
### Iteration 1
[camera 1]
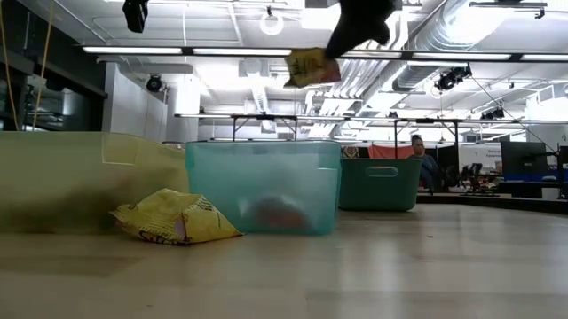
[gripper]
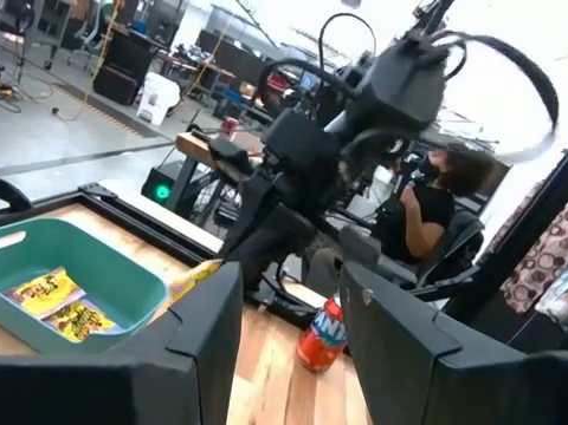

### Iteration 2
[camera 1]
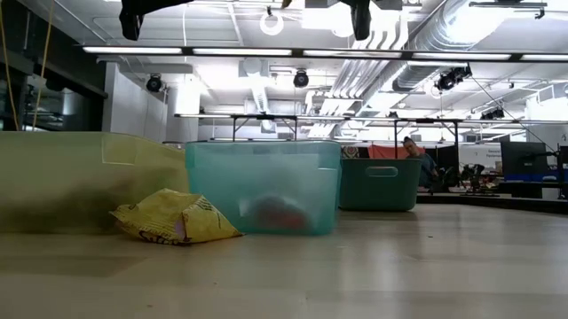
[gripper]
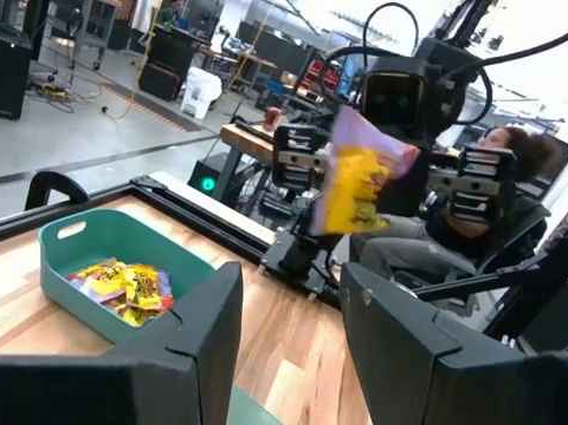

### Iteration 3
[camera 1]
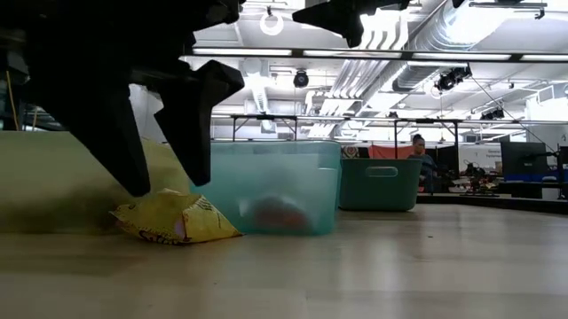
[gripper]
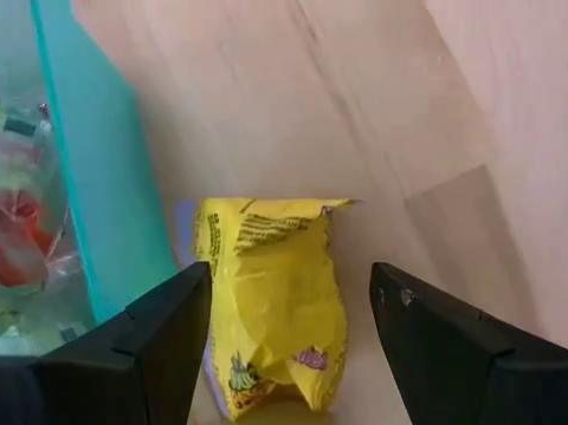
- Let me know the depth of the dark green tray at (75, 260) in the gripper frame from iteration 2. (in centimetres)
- About 50.3cm.
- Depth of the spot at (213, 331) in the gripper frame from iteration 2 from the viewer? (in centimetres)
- About 6.6cm.
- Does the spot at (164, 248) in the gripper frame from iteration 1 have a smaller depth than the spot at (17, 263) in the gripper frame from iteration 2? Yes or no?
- No.
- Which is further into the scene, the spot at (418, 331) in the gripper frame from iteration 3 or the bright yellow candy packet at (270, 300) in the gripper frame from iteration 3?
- The bright yellow candy packet at (270, 300) in the gripper frame from iteration 3.
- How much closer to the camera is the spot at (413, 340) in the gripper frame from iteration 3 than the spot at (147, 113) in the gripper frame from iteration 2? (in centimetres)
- 475.1cm.
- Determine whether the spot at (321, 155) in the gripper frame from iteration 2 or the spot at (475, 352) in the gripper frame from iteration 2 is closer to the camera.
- The spot at (475, 352) in the gripper frame from iteration 2.
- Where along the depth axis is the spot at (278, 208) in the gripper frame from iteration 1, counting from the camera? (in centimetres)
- About 31.2cm.
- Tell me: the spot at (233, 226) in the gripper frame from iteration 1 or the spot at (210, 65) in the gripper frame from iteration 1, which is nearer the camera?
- The spot at (233, 226) in the gripper frame from iteration 1.
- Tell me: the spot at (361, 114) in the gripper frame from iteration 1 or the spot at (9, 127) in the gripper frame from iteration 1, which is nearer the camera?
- The spot at (361, 114) in the gripper frame from iteration 1.
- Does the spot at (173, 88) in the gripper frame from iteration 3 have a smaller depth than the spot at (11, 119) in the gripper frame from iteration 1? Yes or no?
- Yes.
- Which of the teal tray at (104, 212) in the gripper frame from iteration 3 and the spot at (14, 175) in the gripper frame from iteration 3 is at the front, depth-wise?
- The teal tray at (104, 212) in the gripper frame from iteration 3.
